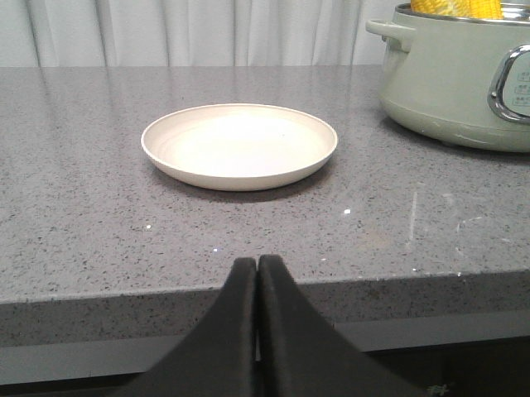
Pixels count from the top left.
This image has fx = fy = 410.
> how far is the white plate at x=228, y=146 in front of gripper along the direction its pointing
Something like 321 mm.
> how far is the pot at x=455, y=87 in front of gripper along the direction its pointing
Something like 308 mm.
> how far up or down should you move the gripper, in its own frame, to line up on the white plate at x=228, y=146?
It's 55 mm down in the gripper's frame.
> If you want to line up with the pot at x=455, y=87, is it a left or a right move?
I'm going with right.
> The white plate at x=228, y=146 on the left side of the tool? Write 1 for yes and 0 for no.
1
